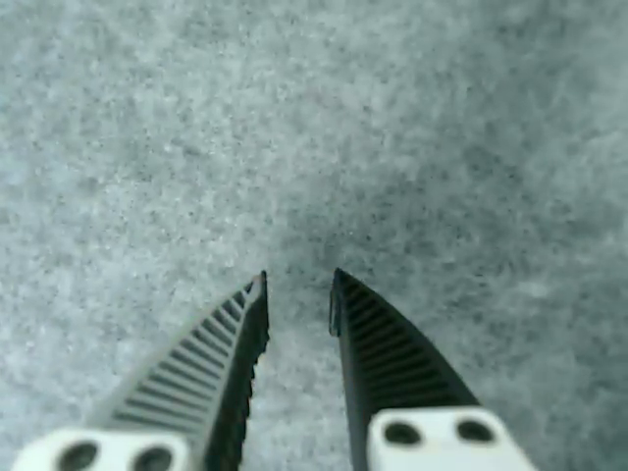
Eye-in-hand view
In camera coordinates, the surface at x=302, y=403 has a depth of 0.159 m.
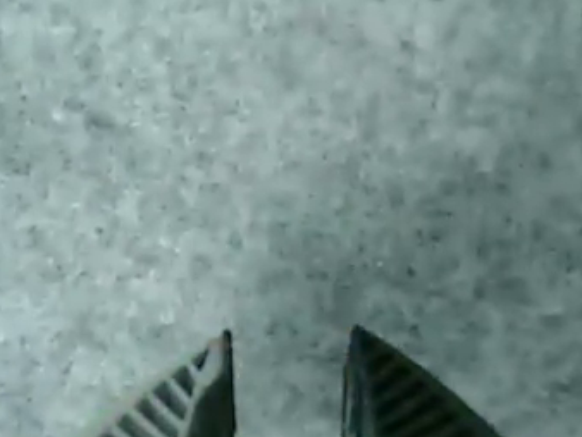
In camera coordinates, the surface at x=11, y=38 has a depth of 0.154 m.
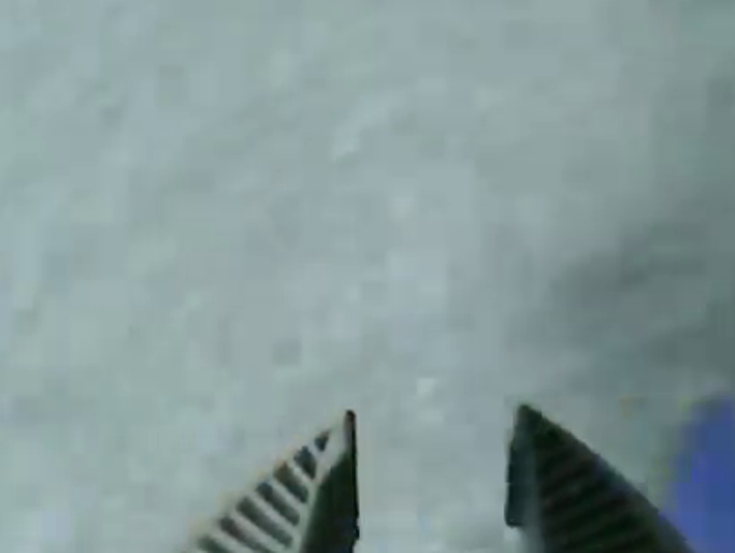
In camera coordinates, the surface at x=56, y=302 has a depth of 0.253 m.
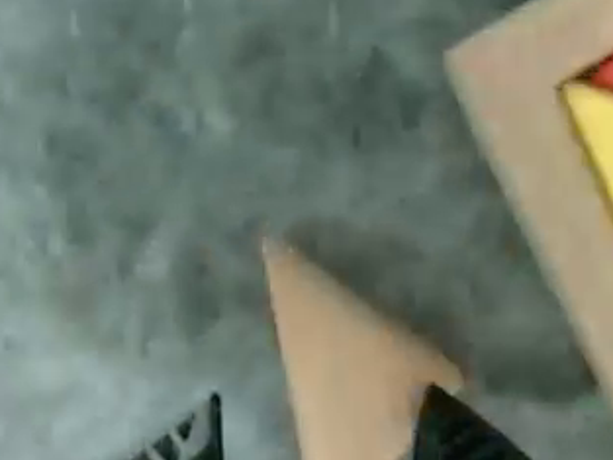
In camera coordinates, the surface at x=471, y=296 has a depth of 0.131 m.
